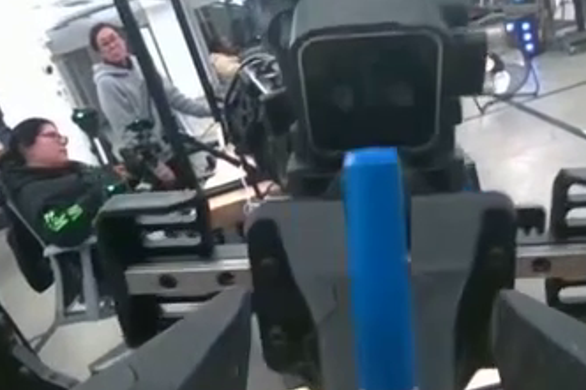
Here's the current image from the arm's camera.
Input: In the tool frame, what is the left/right and up/down move toward the blue marker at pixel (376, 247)?
Output: right: 0 mm, up: 14 mm
Input: For this image, determine the depth of the blue marker.
(A) 166 mm
(B) 106 mm
(C) 68 mm
(D) 44 mm
Output: B
